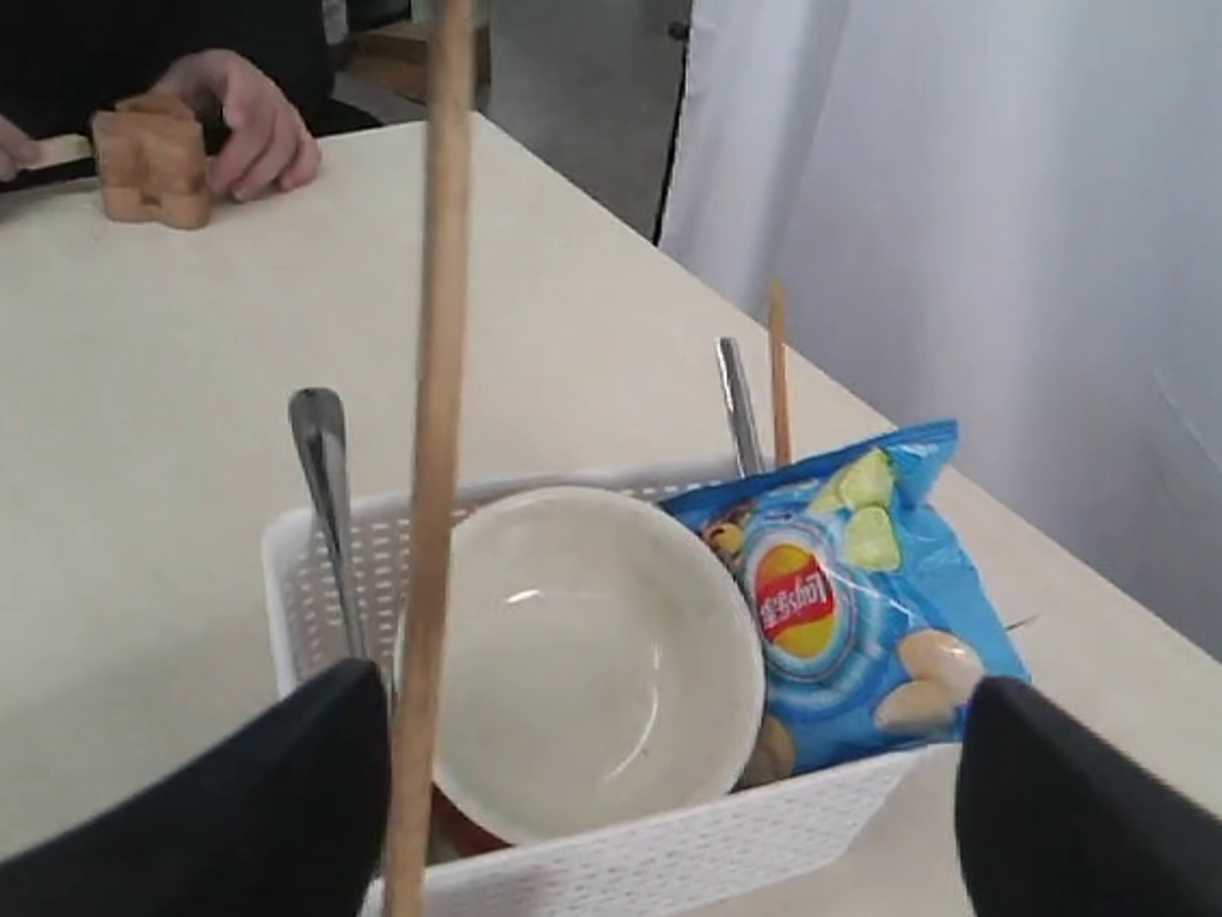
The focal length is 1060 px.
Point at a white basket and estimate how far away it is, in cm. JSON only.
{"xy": [606, 866], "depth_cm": 33.3}
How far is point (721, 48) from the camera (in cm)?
87.9
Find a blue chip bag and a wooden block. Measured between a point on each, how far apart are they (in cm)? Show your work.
Blue chip bag: at (846, 606), depth ~ 35.1 cm
Wooden block: at (165, 163), depth ~ 62.8 cm
Offset across the image ~ 41.5 cm
Depth offset = 62.8 - 35.1 = 27.7 cm
Distance = sqrt(offset across the image**2 + depth offset**2) = sqrt(41.5**2 + 27.7**2) = 49.9 cm
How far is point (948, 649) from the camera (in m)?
0.34
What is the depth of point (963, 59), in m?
0.79
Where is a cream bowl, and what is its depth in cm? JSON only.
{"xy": [585, 649], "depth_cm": 42.4}
